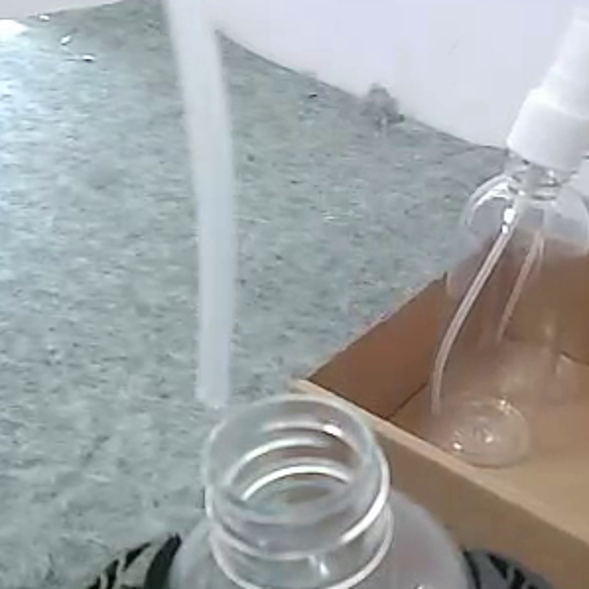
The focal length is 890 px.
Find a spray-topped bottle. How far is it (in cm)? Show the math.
Position in the image: (526, 223)
Edge pixels: (461, 224), (588, 251)
Apparent span = √((588 − 461)² + (251 − 224)²) = 130 px
True span ≈ 4.1 cm
Distance = focal length × true span ÷ apparent span = 890 × 4.1 ÷ 130 = 28.1 cm
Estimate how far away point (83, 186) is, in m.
0.457
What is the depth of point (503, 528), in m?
0.227
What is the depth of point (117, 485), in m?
0.290
